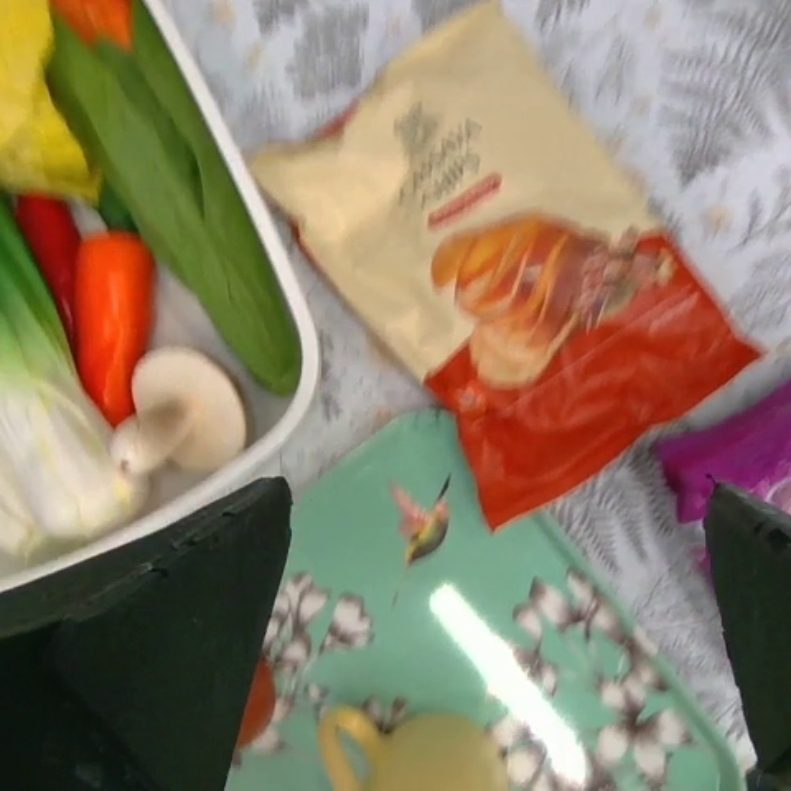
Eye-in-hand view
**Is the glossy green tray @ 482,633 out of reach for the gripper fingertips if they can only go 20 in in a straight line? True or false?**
False.

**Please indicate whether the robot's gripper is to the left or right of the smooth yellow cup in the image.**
Right.

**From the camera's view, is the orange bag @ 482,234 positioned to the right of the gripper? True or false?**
False.

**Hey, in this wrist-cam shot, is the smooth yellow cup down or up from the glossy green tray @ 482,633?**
Down.

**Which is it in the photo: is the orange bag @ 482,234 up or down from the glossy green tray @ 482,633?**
Up.

